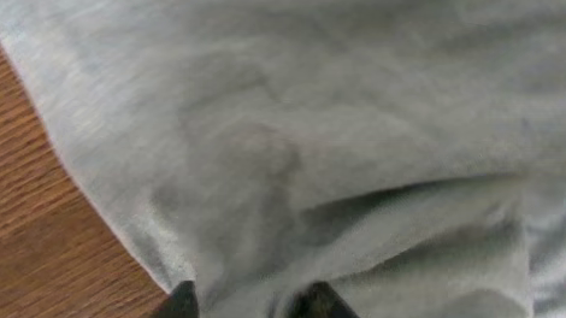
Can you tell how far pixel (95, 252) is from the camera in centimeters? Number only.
10.6
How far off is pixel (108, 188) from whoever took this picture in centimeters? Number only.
10.3
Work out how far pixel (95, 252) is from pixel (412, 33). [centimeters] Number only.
10.7
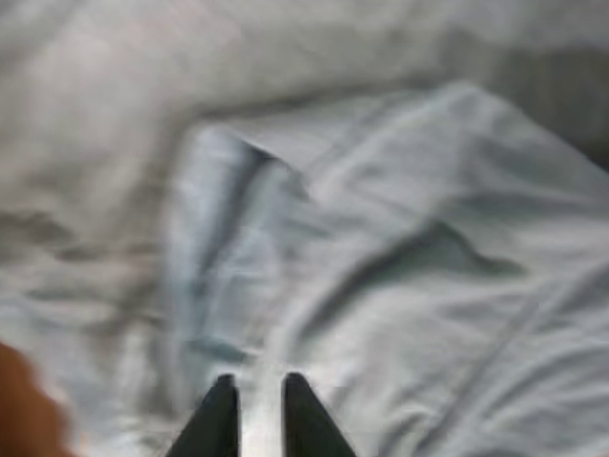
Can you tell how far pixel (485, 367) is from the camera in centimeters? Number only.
16.7
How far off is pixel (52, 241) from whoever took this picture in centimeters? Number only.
18.0
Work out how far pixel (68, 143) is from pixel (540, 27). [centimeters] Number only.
15.7
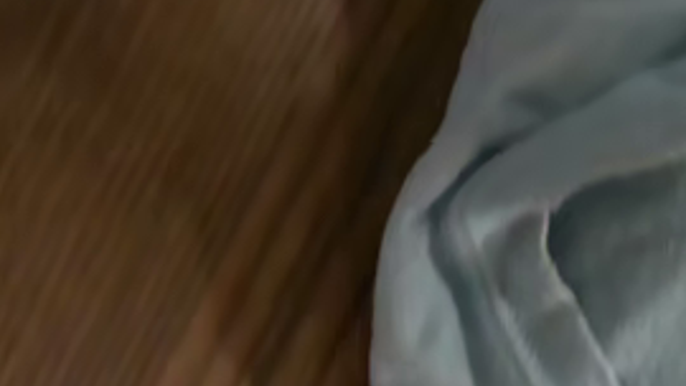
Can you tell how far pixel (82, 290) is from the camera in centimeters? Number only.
14.7
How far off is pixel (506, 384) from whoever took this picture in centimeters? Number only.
13.0
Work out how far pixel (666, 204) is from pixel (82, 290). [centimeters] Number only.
9.7
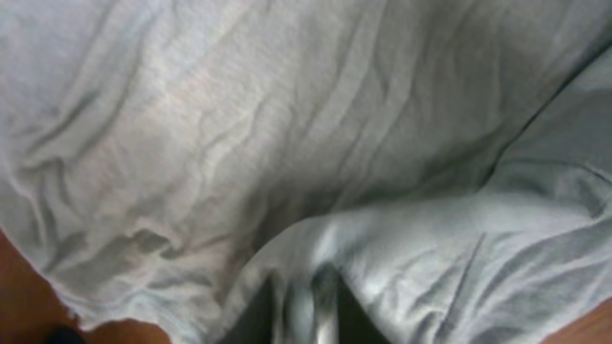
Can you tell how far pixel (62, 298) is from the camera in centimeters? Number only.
20.8
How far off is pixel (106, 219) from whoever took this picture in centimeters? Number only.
18.4
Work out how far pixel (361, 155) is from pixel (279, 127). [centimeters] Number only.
3.9
